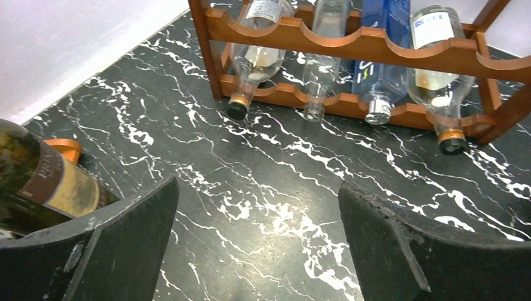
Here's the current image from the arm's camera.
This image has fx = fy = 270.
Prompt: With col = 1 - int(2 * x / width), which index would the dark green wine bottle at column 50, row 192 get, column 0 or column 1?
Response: column 1

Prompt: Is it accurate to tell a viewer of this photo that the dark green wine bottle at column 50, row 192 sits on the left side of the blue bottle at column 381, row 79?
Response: yes

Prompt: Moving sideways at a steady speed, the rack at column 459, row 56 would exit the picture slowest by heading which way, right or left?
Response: left

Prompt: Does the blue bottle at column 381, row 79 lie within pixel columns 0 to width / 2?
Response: no

